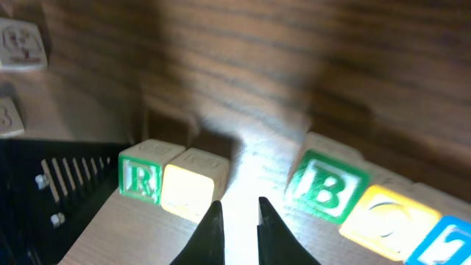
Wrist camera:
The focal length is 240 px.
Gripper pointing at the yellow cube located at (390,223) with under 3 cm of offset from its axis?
No
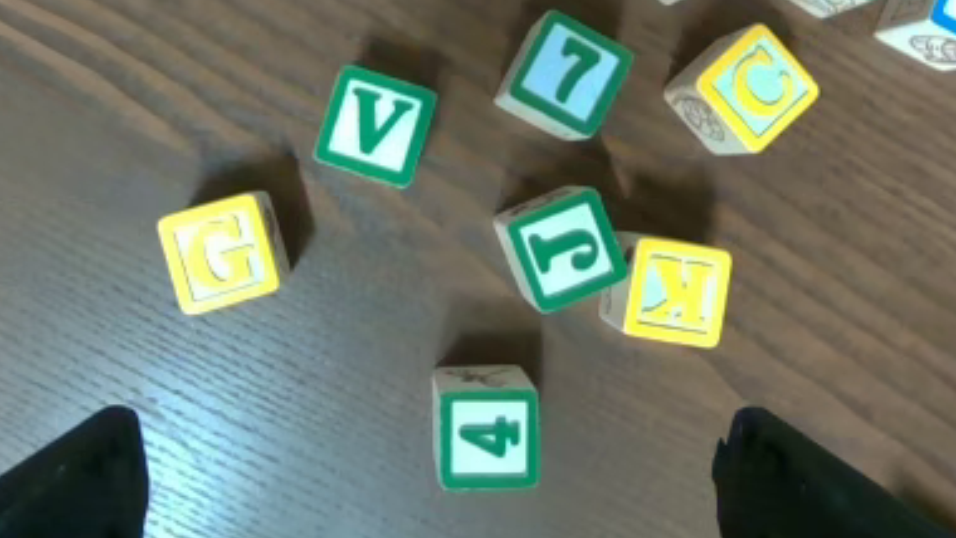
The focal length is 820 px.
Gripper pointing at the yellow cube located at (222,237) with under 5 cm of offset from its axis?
No
